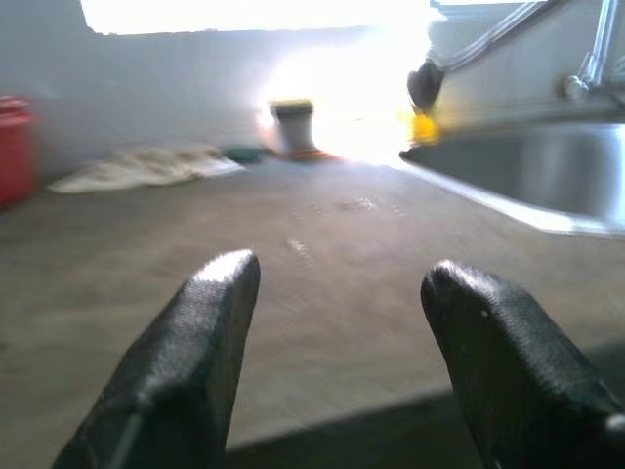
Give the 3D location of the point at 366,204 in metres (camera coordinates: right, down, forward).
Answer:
(0.045, -0.026, 0.365)

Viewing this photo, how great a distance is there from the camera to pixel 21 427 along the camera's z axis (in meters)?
0.145

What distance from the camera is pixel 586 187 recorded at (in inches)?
27.03

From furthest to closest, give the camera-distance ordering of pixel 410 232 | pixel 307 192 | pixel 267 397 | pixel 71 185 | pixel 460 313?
1. pixel 71 185
2. pixel 307 192
3. pixel 410 232
4. pixel 267 397
5. pixel 460 313

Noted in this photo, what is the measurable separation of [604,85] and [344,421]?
80.8cm

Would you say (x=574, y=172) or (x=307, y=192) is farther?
(x=574, y=172)

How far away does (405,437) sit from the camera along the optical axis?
0.466 ft

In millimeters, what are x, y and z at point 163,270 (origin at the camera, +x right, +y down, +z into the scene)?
(-102, 25, 261)

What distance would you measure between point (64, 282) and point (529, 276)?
286 millimetres

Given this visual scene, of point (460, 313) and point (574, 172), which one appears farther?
point (574, 172)

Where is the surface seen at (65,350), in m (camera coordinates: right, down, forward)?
(-0.120, 0.056, 0.187)

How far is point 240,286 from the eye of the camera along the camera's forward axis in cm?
8.2

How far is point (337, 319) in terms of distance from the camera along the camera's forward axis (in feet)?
0.642

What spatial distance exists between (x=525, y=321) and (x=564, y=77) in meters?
0.873

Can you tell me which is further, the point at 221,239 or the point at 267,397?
the point at 221,239

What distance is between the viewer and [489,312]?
0.072m

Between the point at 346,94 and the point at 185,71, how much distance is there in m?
0.258

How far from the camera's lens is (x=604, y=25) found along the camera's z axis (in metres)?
0.735

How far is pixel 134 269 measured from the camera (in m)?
0.266

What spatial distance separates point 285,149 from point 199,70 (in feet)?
0.615

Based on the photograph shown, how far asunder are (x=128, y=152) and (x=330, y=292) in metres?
0.517

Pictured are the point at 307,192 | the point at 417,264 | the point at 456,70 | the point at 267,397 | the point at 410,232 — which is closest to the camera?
the point at 267,397

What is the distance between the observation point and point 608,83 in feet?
2.224
